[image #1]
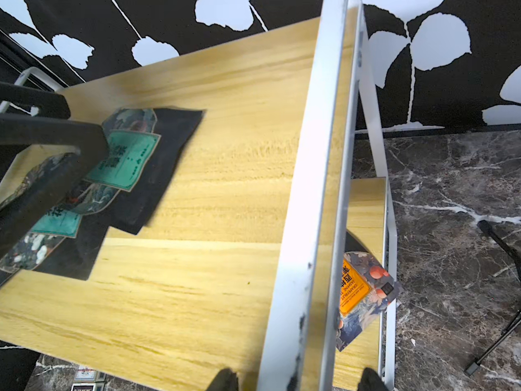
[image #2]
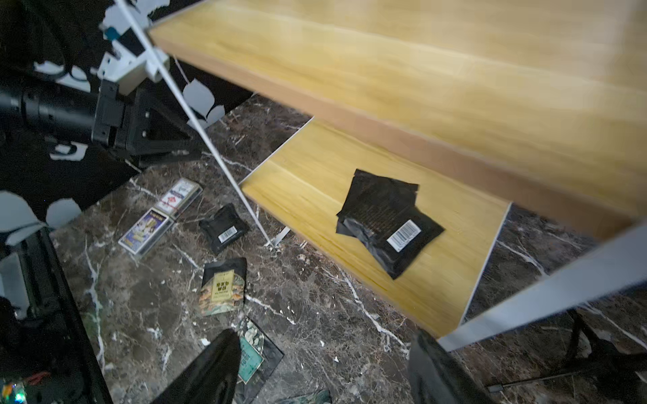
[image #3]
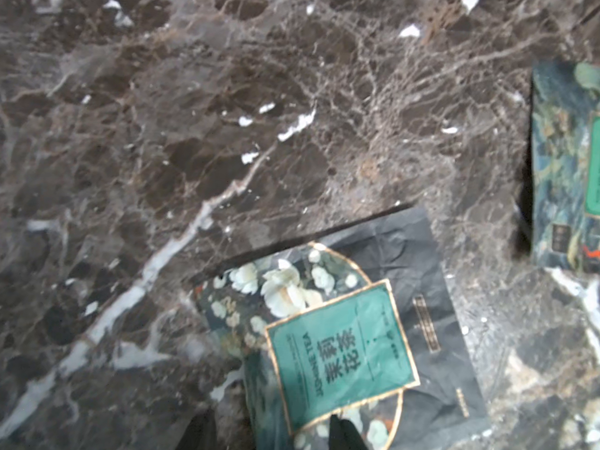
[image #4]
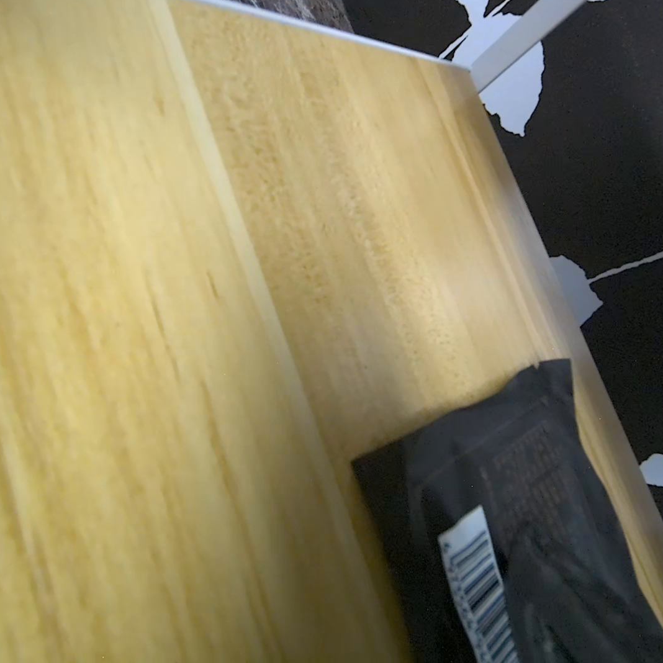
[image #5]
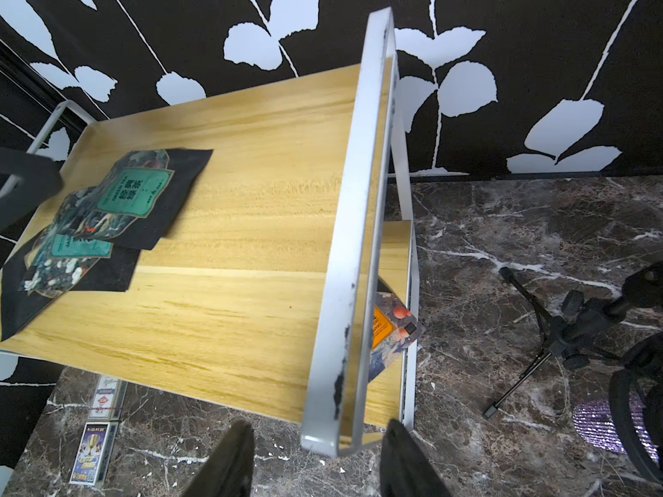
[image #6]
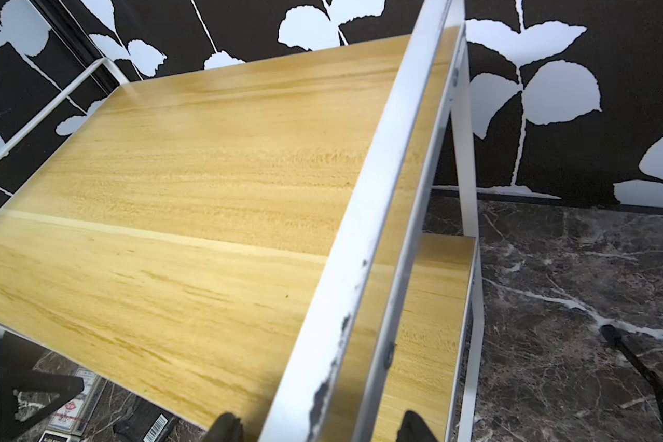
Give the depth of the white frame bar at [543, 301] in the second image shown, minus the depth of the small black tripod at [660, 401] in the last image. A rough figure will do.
-21 cm
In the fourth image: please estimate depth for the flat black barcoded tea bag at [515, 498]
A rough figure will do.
10 cm
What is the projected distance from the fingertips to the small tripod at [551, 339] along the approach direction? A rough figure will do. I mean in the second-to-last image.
19 cm
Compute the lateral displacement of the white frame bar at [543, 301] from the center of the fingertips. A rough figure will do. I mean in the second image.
right by 9 cm
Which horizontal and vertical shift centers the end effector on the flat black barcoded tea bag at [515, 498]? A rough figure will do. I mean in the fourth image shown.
right by 5 cm / up by 0 cm
